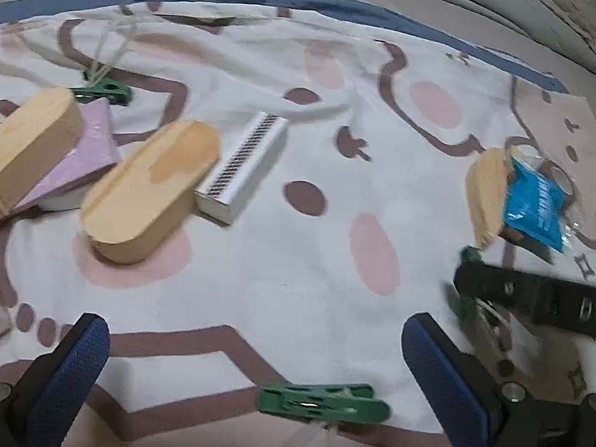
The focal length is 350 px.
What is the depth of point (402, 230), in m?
0.195
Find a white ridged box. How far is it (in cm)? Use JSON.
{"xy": [247, 169], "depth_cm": 17.9}
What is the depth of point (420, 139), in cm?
23.7
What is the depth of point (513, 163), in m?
0.215
